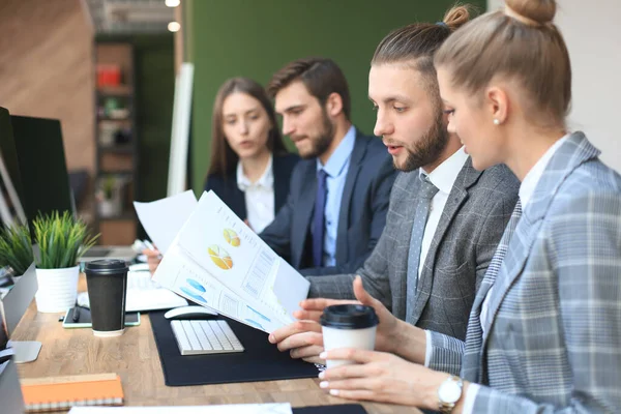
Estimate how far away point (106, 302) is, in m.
1.65
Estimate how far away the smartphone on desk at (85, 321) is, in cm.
181.2
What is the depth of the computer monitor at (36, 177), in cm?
223.8
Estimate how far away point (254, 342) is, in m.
1.40
